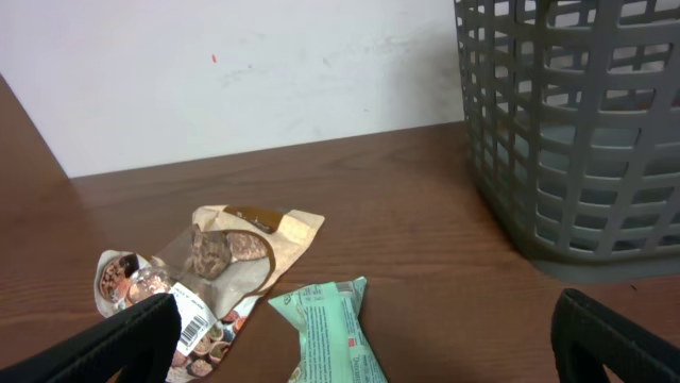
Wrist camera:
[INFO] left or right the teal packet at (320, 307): Left.
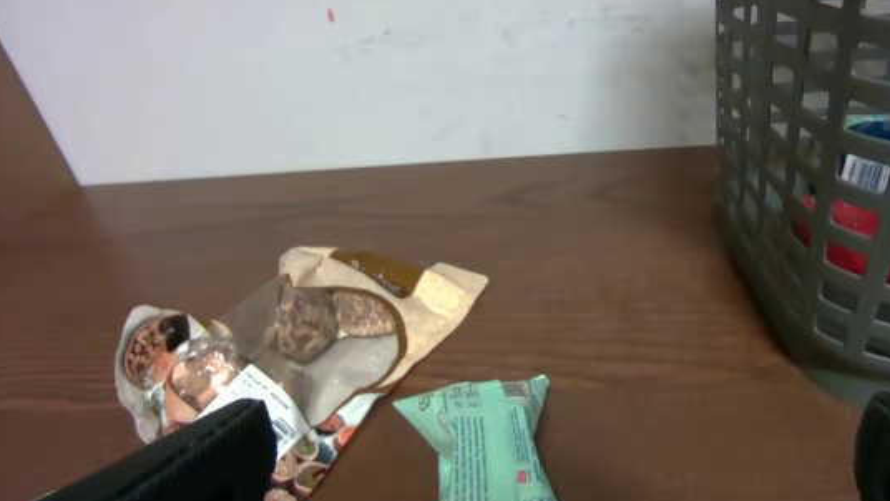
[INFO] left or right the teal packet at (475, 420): Left.
